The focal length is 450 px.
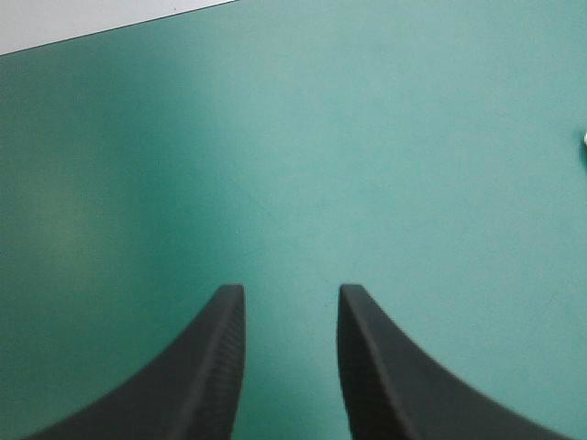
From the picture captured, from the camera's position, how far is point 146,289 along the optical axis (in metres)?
0.418

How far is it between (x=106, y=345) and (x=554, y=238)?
0.416 m

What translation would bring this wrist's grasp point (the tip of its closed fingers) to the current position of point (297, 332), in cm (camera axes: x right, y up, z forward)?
(0.5, -8.6, 27.6)

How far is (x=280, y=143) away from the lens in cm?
48.1

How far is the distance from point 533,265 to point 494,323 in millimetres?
67

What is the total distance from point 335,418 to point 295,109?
30.6 centimetres

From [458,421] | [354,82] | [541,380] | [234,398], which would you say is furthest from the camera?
[354,82]

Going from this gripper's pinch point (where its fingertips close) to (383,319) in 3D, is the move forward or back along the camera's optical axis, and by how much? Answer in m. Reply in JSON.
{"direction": "back", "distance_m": 0.024}

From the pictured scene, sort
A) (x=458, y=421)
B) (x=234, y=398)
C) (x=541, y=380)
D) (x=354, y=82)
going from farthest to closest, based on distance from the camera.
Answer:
(x=354, y=82) → (x=541, y=380) → (x=234, y=398) → (x=458, y=421)

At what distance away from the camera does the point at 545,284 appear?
16.09 inches

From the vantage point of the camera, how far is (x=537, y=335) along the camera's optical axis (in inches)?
15.42

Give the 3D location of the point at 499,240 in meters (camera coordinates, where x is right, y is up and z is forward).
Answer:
(0.196, -0.040, 0.427)

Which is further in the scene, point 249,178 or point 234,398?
point 249,178

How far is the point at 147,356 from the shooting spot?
393mm

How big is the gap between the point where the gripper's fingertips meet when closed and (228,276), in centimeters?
31.0

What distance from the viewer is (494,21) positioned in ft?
1.782

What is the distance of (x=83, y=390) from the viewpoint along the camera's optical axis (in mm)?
382

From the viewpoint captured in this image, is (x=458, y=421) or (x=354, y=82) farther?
(x=354, y=82)

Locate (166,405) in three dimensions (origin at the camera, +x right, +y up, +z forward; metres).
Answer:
(-0.018, -0.030, 0.066)

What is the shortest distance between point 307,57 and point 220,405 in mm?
487

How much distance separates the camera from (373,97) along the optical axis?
19.80 inches

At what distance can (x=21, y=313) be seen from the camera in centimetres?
41.2

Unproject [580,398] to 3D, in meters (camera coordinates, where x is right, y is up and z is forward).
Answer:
(0.236, -0.164, 0.372)

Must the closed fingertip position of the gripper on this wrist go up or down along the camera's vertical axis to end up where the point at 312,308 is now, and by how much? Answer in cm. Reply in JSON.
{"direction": "down", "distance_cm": 6.8}

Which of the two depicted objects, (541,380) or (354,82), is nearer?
(541,380)

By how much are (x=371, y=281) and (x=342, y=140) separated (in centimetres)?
15.4

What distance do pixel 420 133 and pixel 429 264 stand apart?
14.4 centimetres
